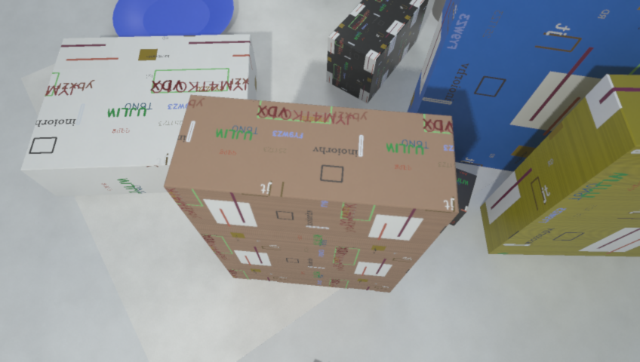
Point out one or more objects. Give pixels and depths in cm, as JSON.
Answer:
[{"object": "box", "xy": [372, 44], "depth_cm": 44.1}]

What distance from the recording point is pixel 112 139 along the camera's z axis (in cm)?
39.7

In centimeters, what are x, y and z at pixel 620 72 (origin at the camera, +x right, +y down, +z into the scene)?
(23.1, -8.4, 30.8)

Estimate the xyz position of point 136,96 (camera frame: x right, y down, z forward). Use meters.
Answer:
(-0.193, -0.089, 0.422)

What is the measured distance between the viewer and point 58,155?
38.8 cm

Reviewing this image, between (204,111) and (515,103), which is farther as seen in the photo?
(515,103)

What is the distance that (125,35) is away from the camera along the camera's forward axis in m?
0.525

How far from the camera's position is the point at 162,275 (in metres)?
0.399

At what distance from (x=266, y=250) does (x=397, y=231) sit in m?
0.107

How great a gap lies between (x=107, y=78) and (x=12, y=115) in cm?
15.4

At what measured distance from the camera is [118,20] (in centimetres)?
53.6

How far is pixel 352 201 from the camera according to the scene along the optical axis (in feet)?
0.686

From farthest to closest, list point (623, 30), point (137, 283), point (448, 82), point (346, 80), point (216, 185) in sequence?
point (346, 80) > point (137, 283) > point (448, 82) > point (623, 30) > point (216, 185)

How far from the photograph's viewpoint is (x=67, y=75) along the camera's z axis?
43.2cm

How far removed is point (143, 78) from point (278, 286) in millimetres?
266

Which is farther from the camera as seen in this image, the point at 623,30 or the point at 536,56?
the point at 536,56

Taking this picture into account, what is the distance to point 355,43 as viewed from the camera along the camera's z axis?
0.441m

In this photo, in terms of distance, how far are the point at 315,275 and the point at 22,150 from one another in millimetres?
374
